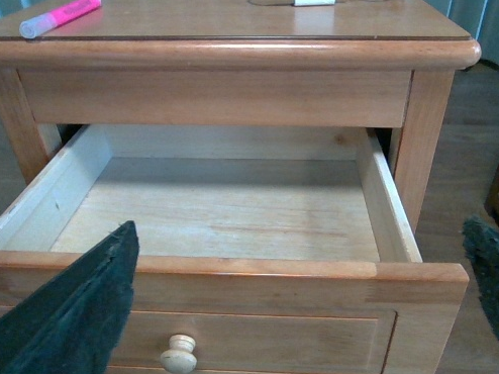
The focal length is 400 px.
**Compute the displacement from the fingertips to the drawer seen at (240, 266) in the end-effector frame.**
Left by 22 millimeters, down by 123 millimeters, forward by 102 millimeters.

